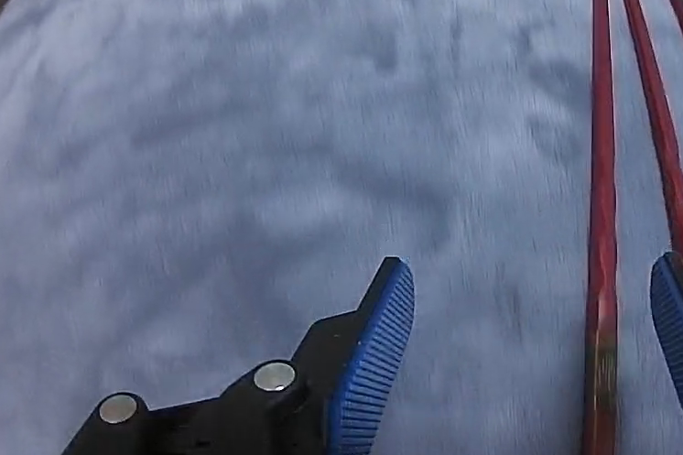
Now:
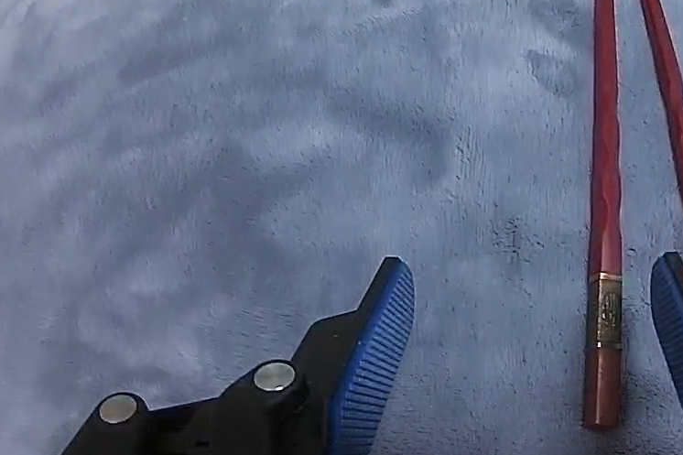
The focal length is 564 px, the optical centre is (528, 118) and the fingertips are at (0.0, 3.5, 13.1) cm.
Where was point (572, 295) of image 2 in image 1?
[570, 358]
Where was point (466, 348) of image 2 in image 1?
[470, 407]
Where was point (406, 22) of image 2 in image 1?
[409, 90]
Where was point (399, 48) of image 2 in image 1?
[403, 117]
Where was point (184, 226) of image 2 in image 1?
[201, 291]
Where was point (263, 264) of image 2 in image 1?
[276, 327]
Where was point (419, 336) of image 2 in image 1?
[425, 392]
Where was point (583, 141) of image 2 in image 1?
[581, 207]
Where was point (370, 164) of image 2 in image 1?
[376, 230]
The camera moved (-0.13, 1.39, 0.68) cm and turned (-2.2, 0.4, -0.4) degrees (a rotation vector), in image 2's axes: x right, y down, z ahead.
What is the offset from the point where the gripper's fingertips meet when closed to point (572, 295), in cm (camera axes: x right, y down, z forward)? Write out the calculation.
Match in image 1: (570, 358)
Lens distortion: too large to triangulate
Estimated depth ≈ 13.9 cm
Right of the camera = (x - centre x) · depth / focal length = (572 - 528) · 13.9 / 564 = 1.1 cm
Down from the camera = (y - centre y) · depth / focal length = (295 - 118) · 13.9 / 564 = 4.4 cm
Offset = (right, down, depth) - fingertips = (1.1, 4.4, 13.9) - (0.0, 3.5, 13.1) = (1.1, 0.9, 0.8) cm
Between the fingers? maybe
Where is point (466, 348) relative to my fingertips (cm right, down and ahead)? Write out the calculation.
Match in image 1: (470, 407)
Lens distortion: too large to triangulate
Estimated depth ≈ 12.7 cm
Right of the camera ≈ -1.5 cm
Down from the camera ≈ 5.5 cm
Offset = (right, down, depth) - fingertips = (-1.5, 5.5, 12.7) - (0.0, 3.5, 13.1) = (-1.5, 2.0, -0.4) cm
Between the fingers? no
